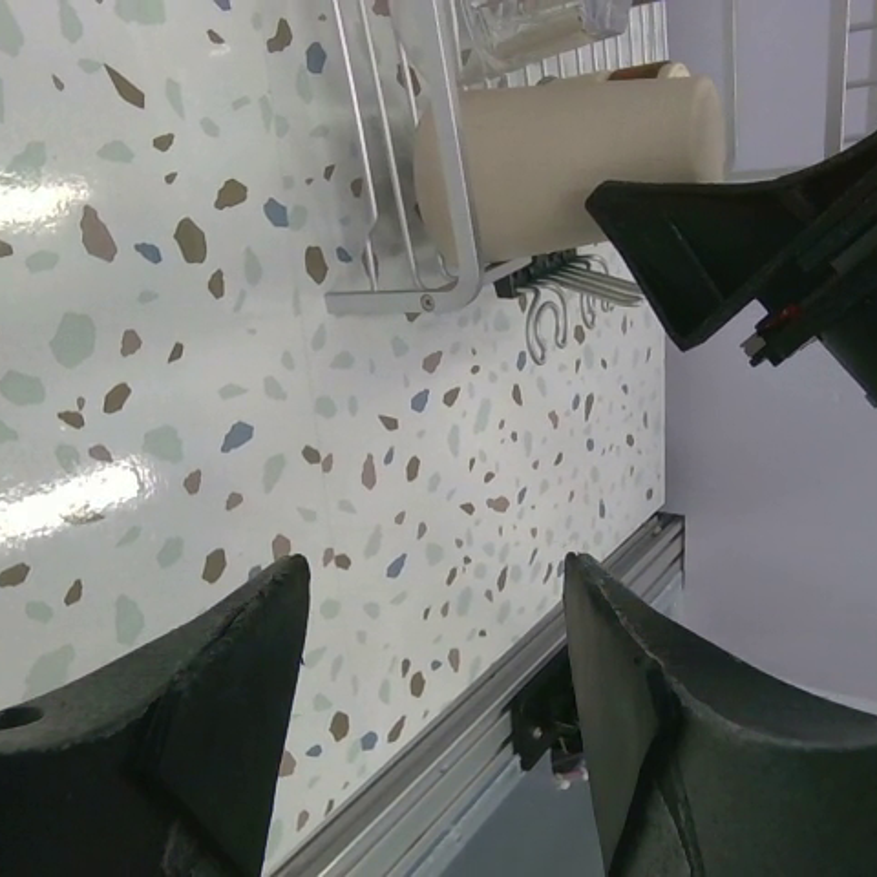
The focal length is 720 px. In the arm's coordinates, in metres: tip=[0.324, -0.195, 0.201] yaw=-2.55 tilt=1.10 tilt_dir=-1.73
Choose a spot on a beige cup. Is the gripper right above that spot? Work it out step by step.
Beige cup: at (541, 147)
Going straight down, the gripper lands at: (27, 467)
Gap right in the picture ≈ 0.173 m
Gap up in the picture ≈ 0.134 m
Picture right, in the arm's axes = (cos(yaw), sin(yaw)) = (cos(-2.55), sin(-2.55)) = (-0.830, -0.558)
Picture up, in the arm's axes = (-sin(yaw), cos(yaw)) = (0.558, -0.830)
Move = gap right × picture right + gap up × picture up = 0.173 × (-0.830, -0.558) + 0.134 × (0.558, -0.830) = (-0.069, -0.208) m
Goal = tip + move = (0.324, -0.195) + (-0.069, -0.208) = (0.255, -0.403) m
Distance to move = √((-0.069)² + (-0.208)²) = 0.219 m
Lined up (within 0.02 m)? 0.219 ≥ 0.02, so no
